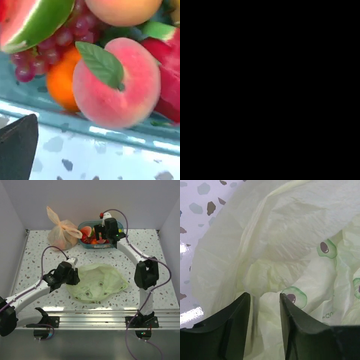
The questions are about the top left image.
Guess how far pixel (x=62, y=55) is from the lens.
0.295 m.
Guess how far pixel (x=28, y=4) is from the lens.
0.233 m.
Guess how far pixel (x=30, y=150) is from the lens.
0.143 m.
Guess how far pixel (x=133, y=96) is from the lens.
0.225 m.
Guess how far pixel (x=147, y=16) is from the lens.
0.272 m.
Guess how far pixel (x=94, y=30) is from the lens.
0.291 m.
